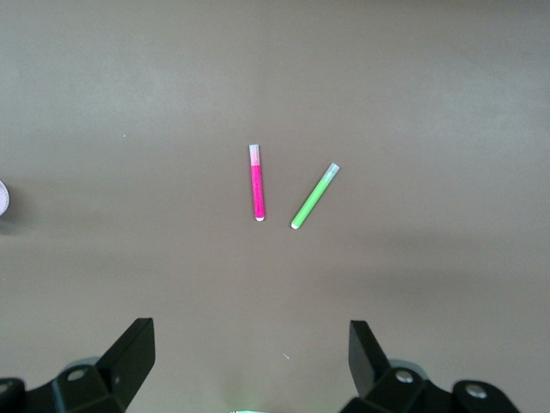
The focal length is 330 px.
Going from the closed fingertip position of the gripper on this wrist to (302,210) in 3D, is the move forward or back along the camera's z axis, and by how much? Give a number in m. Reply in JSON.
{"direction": "forward", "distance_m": 0.422}

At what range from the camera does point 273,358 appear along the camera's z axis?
65.1cm

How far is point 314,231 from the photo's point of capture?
23.68 inches

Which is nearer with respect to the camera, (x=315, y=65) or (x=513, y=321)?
(x=315, y=65)

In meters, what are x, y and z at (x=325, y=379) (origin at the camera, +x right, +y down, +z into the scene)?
(0.096, 0.342, 0.659)

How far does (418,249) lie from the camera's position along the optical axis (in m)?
0.604

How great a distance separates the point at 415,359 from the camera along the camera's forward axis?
2.117 feet

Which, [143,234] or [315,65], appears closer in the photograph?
[315,65]

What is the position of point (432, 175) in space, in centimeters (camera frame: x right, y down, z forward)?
(27.2, -5.6, 57.9)

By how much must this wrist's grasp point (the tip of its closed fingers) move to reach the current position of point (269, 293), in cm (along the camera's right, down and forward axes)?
(-0.4, 10.2, 46.2)

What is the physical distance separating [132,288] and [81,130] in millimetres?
302

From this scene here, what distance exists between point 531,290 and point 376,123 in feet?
1.407

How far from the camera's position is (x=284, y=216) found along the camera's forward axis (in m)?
0.597

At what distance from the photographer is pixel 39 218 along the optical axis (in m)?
0.607

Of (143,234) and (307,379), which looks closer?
(143,234)

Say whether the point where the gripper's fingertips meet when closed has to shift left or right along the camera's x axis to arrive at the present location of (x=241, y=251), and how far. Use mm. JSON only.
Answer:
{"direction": "left", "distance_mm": 54}

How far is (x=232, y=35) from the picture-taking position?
0.544 m

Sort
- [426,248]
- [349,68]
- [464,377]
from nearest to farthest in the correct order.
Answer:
[349,68], [426,248], [464,377]

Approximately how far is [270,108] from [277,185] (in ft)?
0.430

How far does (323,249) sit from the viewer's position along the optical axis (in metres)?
0.607

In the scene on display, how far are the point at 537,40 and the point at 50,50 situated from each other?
31.65 inches

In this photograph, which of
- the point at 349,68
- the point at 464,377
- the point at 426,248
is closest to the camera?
the point at 349,68

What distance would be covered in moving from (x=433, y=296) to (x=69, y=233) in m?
0.689

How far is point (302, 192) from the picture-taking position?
589 mm

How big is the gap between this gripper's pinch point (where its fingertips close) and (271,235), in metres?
0.441

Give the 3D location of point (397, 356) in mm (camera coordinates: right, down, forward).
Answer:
(235, 291, 645)

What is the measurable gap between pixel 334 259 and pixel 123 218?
15.49 inches
